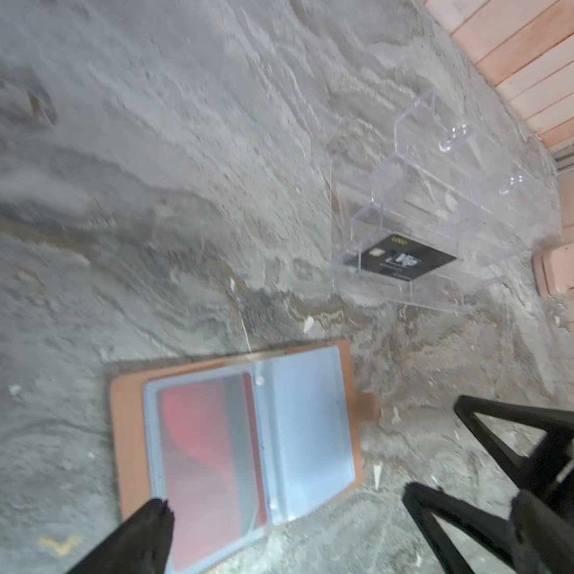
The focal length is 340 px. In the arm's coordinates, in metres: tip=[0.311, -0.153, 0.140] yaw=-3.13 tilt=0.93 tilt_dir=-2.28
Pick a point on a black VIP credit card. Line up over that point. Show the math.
Black VIP credit card: at (403, 259)
Spot straight below the gripper: (193, 451)
Offset right in the picture: about 0.150 m
Offset up in the picture: about 0.123 m
Picture right, in the arm's axes = (cos(yaw), sin(yaw)) = (cos(-3.13), sin(-3.13)) = (-1.000, -0.012)
Picture up, in the arm's axes = (-sin(yaw), cos(yaw)) = (0.012, -1.000)
Move = offset right * picture right + offset up * picture up = 0.150 * (-1.000, -0.012) + 0.123 * (0.012, -1.000) = (-0.149, -0.125) m
Target = tip + move = (0.311, -0.153) + (-0.149, -0.125) = (0.162, -0.278) m
Distance to move = sqrt((-0.149)^2 + (-0.125)^2) = 0.194 m
Lined up before moving (within 0.02 m)? 0.194 >= 0.02, so no
